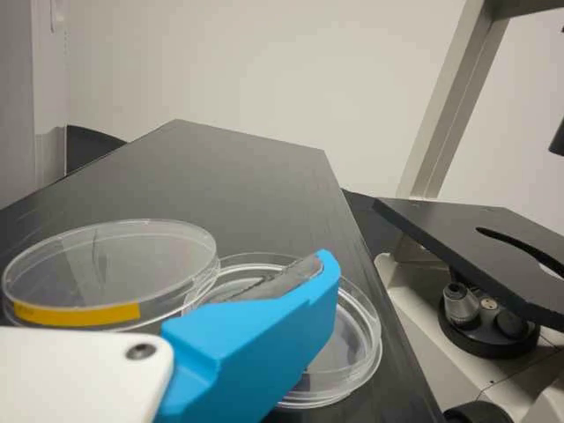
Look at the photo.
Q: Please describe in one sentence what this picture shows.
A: A blue and white gripper is positioned over clear, round plastic dishes on a dark bench, with a microscope standing to the right.
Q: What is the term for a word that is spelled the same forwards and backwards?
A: A palindrome
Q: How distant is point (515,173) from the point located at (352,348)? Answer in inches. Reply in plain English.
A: Roughly 37.4 inches.
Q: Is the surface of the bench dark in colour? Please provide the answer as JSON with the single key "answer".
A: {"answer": "yes"}
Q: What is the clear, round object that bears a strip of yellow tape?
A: It is a transparent plastic petri dish.
